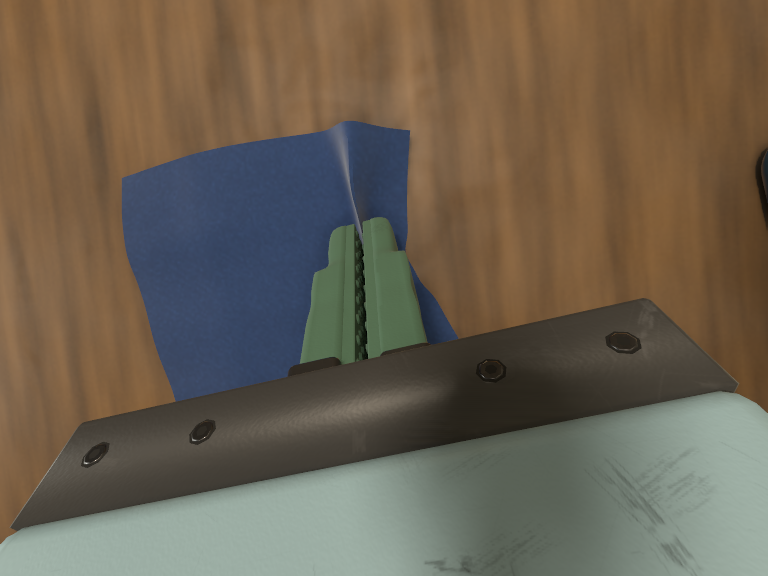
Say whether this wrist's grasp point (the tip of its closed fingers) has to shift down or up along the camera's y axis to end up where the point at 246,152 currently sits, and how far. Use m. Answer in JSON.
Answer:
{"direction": "up", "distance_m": 0.041}

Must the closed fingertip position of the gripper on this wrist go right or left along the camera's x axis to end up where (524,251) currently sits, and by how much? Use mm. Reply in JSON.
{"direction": "right", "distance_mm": 67}

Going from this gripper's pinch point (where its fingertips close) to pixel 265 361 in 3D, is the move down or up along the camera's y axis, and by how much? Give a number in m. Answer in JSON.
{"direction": "down", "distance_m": 0.051}

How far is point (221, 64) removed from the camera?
16.1 cm

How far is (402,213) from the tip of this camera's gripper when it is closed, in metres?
0.021

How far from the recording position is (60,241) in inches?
6.72

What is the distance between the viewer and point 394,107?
0.156m

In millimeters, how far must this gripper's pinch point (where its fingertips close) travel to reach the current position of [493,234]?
54

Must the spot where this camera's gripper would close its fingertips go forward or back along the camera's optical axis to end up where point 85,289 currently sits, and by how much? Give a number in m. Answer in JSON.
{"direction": "forward", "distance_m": 0.020}

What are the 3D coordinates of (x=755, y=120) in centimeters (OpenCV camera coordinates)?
(14.6, -6.6, 14.5)

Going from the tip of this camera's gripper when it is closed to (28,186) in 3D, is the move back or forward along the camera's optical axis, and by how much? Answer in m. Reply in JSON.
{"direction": "forward", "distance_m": 0.019}

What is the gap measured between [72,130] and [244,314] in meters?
0.116

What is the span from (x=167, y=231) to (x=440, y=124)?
0.419 ft

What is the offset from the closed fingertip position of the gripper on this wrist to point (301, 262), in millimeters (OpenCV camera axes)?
(-28, 7, 10)

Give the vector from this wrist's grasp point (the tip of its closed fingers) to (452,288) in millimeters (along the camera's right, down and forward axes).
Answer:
(37, 19, 6)

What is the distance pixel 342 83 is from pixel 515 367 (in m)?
0.145

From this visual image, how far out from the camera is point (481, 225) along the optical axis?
15.5cm

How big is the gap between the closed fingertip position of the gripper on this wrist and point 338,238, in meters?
0.017

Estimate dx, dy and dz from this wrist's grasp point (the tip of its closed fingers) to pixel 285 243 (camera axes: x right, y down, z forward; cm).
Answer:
(-3.5, -0.1, 1.0)

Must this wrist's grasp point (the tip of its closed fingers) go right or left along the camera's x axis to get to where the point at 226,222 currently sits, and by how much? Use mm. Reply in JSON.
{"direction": "left", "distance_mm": 61}
